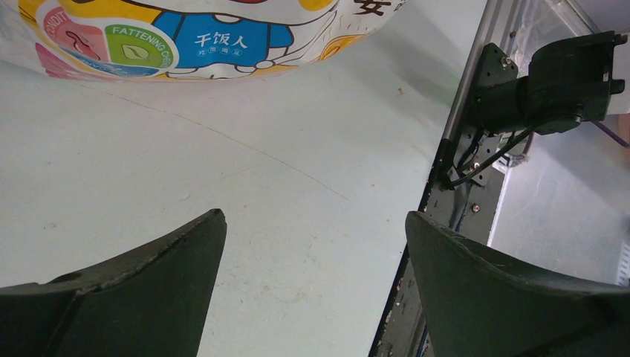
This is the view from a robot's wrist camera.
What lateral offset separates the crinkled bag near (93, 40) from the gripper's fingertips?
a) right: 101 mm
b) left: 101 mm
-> b)
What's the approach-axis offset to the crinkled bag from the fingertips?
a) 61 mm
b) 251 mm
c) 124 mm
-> a)
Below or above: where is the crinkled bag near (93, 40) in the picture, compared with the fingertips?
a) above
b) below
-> a)
